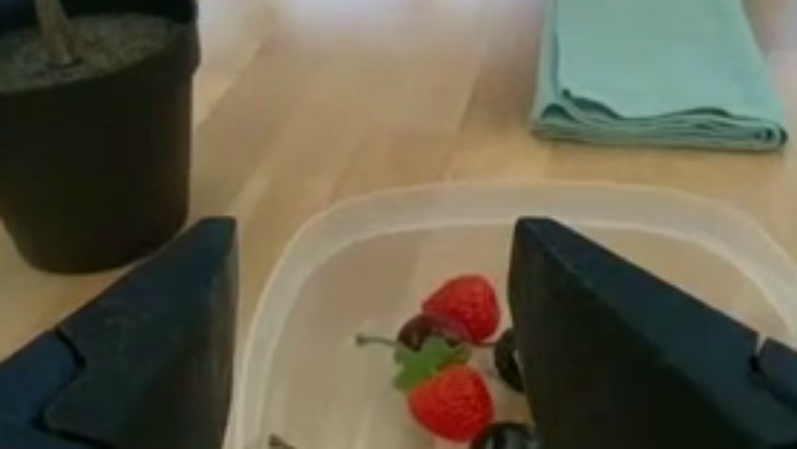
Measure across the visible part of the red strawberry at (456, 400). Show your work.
Physical size ≈ 2.2 cm
Opposite edges: (429, 428), (480, 377)
Size in the image = √((480 - 429)² + (428 - 377)²) = 72 px
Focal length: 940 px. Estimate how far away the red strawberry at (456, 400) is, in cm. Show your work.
Depth = focal length · physical size / size in the image = 940 · 2.2 / 72 = 28.7 cm
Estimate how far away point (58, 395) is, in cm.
6.5
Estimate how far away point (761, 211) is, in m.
0.387
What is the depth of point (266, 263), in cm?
38.7
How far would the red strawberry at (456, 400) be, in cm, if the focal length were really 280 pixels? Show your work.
Depth = focal length · physical size / size in the image = 280 · 2.2 / 72 = 8.6 cm
